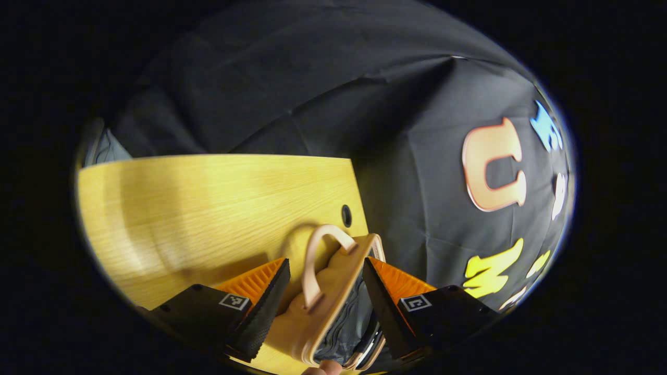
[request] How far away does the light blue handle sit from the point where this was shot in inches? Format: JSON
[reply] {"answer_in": null}
[request] Give a pixel on the suitcase, and its distance along the optical axis in inches. Format: JSON
[reply] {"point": [333, 296], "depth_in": 4.4}
